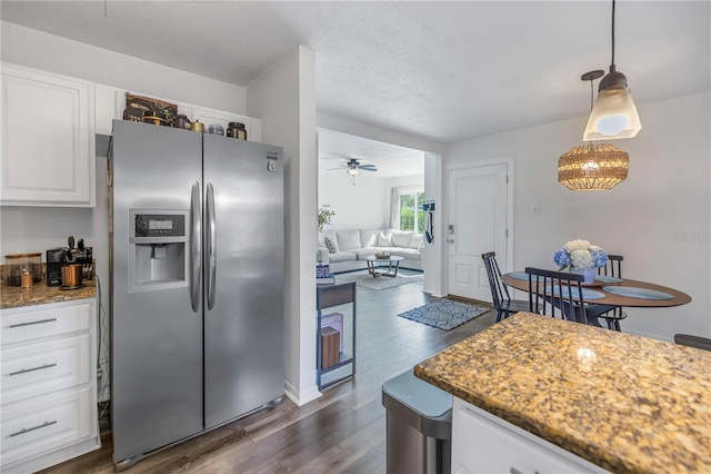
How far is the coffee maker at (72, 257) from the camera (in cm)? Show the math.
Edge pixels: (75, 239), (75, 286)
Actual size ≈ 27.3 cm
Size in pixels = 286 - 239 = 47 px
Focal length ≈ 320 px
Depth = focal length × actual size / size in pixels = 320 × 27.3 / 47 = 185.9 cm
